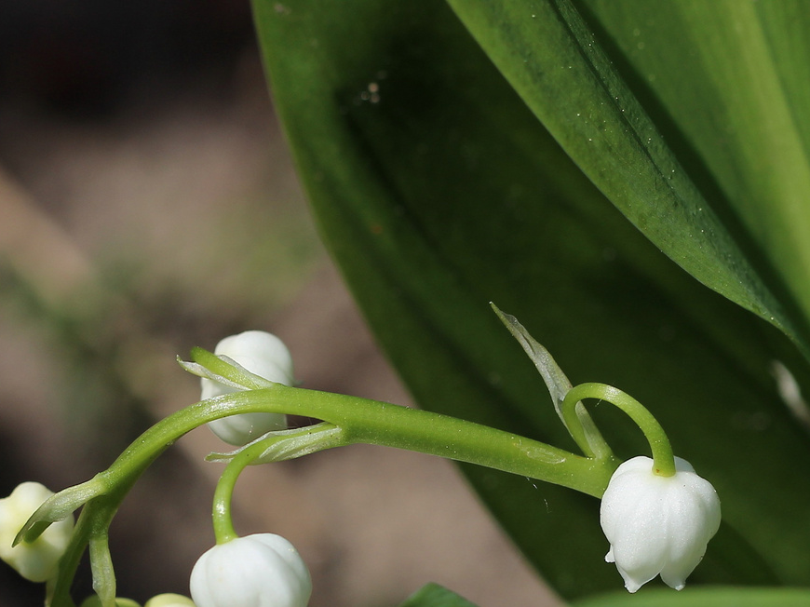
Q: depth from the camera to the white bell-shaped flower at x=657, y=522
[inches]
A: 3.3 inches
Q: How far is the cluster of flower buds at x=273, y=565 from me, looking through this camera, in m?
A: 0.087 metres
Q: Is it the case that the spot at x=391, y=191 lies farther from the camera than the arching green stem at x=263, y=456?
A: yes
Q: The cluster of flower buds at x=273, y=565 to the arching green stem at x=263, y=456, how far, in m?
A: 0.006 metres
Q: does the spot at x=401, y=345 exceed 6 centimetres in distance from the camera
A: yes
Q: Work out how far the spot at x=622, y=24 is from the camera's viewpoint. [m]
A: 0.096 metres
